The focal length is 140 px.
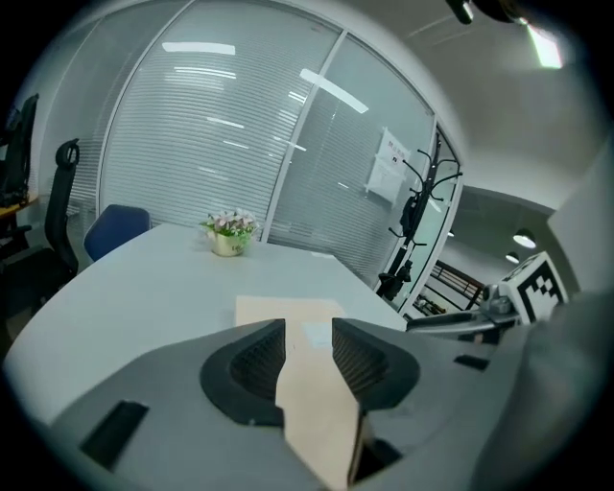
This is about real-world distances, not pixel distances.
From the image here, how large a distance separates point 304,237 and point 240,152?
568 millimetres

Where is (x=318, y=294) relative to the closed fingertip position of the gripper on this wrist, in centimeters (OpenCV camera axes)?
(2.2, 10.7, 34.4)

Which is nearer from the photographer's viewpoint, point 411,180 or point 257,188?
point 257,188

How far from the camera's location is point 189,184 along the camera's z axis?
548 mm

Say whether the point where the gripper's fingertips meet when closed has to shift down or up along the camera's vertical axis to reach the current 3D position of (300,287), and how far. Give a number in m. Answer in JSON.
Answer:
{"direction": "down", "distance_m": 0.086}

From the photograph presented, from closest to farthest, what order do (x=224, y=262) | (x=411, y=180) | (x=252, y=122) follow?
1. (x=224, y=262)
2. (x=252, y=122)
3. (x=411, y=180)

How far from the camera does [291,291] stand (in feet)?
1.415

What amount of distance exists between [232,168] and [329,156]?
1.683ft

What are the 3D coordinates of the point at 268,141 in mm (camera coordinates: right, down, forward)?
(-198, -508, 601)

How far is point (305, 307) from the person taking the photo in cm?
29.4

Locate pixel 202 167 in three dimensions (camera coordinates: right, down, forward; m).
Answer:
(-0.500, -0.370, 0.543)

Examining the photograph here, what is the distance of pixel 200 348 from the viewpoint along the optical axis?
0.179 feet

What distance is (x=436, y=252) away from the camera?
1502 millimetres

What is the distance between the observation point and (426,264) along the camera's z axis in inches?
61.27

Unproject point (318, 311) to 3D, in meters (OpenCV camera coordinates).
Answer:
(0.022, 0.142, 0.294)

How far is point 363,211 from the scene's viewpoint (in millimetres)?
926

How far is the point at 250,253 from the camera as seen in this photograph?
0.586m

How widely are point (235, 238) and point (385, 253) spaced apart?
1.140 m

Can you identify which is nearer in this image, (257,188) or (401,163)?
(257,188)

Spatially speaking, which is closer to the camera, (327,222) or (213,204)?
(213,204)

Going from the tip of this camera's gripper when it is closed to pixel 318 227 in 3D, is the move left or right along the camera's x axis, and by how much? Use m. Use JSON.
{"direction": "right", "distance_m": 0.048}

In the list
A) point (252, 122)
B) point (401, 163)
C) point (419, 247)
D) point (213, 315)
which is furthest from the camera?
point (419, 247)

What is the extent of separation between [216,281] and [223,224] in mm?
199

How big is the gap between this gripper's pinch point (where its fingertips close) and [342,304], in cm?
37.3

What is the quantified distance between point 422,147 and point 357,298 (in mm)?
1363

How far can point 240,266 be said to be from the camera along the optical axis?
1.535ft

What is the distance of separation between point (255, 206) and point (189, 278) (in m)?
0.484
